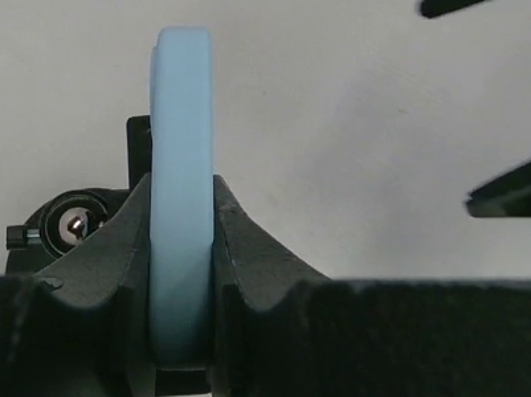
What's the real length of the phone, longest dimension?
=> 7.4 cm
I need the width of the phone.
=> 1.3 cm
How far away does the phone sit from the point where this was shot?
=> 11.8 cm
